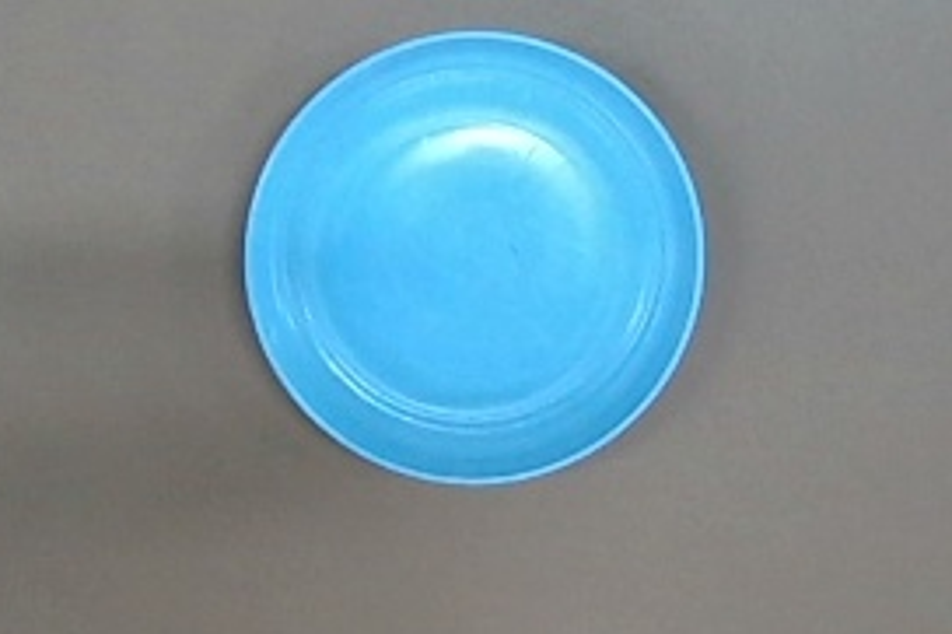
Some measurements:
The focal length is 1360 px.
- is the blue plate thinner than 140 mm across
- Nope.
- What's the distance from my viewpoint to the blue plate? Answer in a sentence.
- Its depth is about 604 mm.
